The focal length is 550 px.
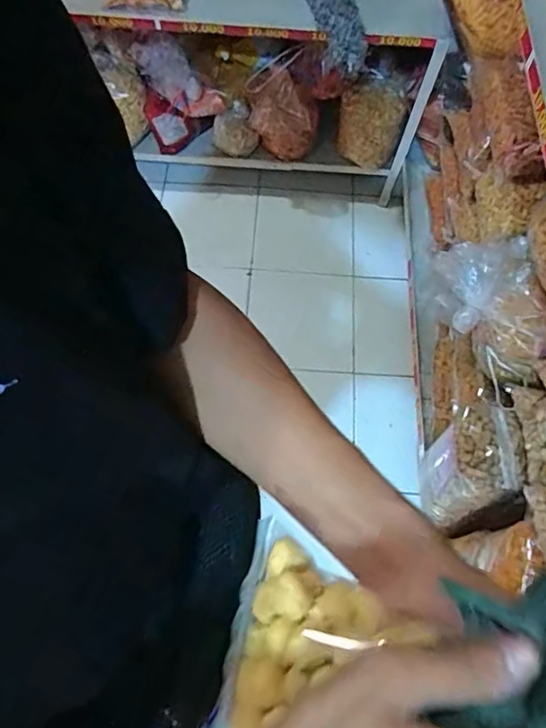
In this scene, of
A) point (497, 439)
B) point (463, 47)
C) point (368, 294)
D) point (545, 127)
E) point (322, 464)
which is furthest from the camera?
point (368, 294)

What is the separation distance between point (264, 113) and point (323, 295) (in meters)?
0.52

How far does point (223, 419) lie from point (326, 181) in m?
1.36

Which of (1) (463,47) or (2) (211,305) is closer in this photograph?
(2) (211,305)

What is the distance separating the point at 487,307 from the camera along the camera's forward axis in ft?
2.81

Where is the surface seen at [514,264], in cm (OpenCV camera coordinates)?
(37.9, -16.2, 83.6)

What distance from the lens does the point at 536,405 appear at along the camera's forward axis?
871mm

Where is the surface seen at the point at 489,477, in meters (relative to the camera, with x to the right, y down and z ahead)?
(0.341, 0.168, 0.880)

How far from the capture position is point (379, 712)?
0.740ft

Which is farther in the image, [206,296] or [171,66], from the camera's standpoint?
[171,66]

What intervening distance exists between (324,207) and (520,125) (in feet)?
2.64

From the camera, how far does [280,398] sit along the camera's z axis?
1.249 ft

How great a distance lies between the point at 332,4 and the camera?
1.02m

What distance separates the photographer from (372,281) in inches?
62.31

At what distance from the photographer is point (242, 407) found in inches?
15.04

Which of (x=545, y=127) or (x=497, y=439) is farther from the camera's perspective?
(x=497, y=439)

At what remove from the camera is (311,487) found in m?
0.36

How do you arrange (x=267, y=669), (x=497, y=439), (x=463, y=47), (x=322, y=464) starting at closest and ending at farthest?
(x=267, y=669) < (x=322, y=464) < (x=497, y=439) < (x=463, y=47)

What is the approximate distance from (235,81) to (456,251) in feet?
3.10

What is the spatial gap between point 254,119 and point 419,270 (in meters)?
0.58

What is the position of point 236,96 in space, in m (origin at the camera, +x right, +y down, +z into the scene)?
(-0.094, -0.711, 1.375)

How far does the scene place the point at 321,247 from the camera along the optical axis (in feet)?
5.33

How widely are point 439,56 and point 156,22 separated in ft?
2.02
